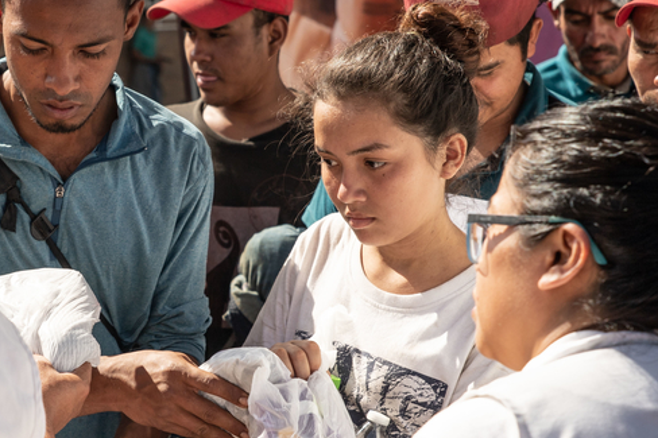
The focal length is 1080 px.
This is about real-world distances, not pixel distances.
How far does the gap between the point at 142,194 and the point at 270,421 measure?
2.20ft

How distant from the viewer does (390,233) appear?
87.5 inches

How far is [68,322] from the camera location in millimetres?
1840

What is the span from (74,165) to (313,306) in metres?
0.61

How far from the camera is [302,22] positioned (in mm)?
5313

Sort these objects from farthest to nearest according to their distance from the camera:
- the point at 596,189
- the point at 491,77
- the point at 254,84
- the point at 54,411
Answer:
1. the point at 254,84
2. the point at 491,77
3. the point at 54,411
4. the point at 596,189

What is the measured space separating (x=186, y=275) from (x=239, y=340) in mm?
454

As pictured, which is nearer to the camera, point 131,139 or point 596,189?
point 596,189

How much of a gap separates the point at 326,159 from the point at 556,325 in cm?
95

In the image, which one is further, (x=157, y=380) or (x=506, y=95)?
(x=506, y=95)

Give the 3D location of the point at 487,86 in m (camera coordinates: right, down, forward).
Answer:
(0.40, -0.34, 2.86)

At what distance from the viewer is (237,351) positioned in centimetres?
198

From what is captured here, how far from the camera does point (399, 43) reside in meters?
2.32

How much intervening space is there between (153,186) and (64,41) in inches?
14.5

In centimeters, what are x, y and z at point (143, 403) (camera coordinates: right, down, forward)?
(-35, 35, 203)

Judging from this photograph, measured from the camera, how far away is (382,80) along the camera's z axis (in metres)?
2.25

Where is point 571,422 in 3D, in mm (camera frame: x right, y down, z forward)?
(286, 244, 1325)

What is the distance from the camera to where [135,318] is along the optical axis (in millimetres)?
2353

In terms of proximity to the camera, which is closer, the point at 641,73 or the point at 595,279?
the point at 595,279

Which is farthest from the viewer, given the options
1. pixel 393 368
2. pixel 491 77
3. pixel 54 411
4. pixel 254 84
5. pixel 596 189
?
pixel 254 84

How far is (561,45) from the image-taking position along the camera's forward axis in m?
4.85

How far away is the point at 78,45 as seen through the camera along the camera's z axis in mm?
2260

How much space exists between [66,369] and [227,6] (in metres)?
1.99
